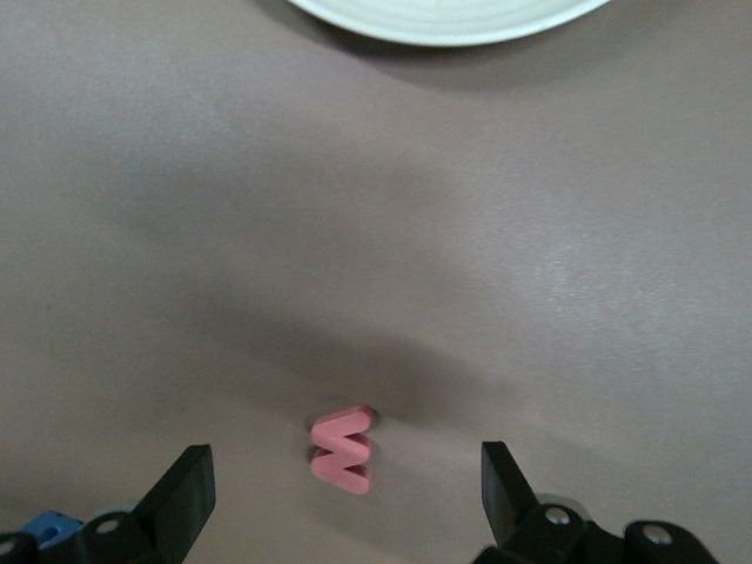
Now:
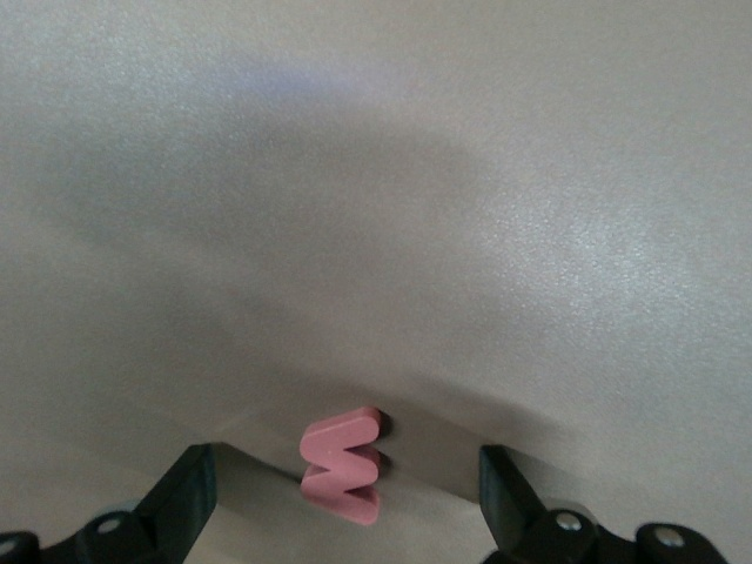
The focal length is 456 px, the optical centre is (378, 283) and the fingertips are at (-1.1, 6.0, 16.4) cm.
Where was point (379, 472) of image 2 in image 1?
[371, 454]
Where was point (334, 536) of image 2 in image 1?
[333, 502]
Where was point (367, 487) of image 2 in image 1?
[360, 465]
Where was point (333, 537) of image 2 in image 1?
[332, 503]
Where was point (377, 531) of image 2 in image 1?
[368, 499]
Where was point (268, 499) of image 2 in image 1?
[284, 474]
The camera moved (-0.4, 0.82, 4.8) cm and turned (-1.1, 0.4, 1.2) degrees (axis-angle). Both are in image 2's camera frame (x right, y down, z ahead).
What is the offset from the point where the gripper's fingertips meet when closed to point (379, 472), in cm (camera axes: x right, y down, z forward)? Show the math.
In image 1: (371, 454)
Lens distortion: small
Without the rotation = (371, 454) rotated by (1.1, -0.4, -1.2) degrees = (371, 444)
Shift in y = 444 − 472 = -28 px
Pixels from centre = 444 − 283 = 161 px
Depth = (focal length × move down − pixels from centre × move ahead) ÷ shift = (456 × 0.82 − 161 × 4.8) ÷ (-28) = (373.92 − 772.8) ÷ (-28) = -398.88 ÷ (-28) = 14.2 cm
Right of the camera = (x − centre x) × depth ÷ focal length = (379 − 378) × 14.2 ÷ 456 = 0.0 cm
Down from the camera = (y − centre y) × depth ÷ focal length = (472 − 283) × 14.2 ÷ 456 = 5.9 cm
Offset = (right, down, depth) − fingertips = (0.0, 5.9, 14.2) − (-1.1, 6.0, 16.4) = (1.1, -0.1, -2.2) cm
If I closed now, would that point be between the fingertips? yes
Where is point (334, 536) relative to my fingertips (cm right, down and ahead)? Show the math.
In image 1: (333, 502)
Lens distortion: small
Without the rotation = (333, 502) rotated by (1.1, -0.4, -1.2) degrees = (335, 492)
Shift in y = 492 − 536 = -44 px
Pixels from centre = 492 − 283 = 209 px
Depth = (focal length × move down − pixels from centre × move ahead) ÷ shift = (456 × 0.82 − 209 × 4.8) ÷ (-44) = (373.92 − 1003.2) ÷ (-44) = -629.28 ÷ (-44) = 14.3 cm
Right of the camera = (x − centre x) × depth ÷ focal length = (334 − 378) × 14.3 ÷ 456 = -1.4 cm
Down from the camera = (y − centre y) × depth ÷ focal length = (536 − 283) × 14.3 ÷ 456 = 7.9 cm
Offset = (right, down, depth) − fingertips = (-1.4, 7.9, 14.3) − (-1.1, 6.0, 16.4) = (-0.3, 1.9, -2.1) cm
If I closed now, would that point be between the fingertips? maybe
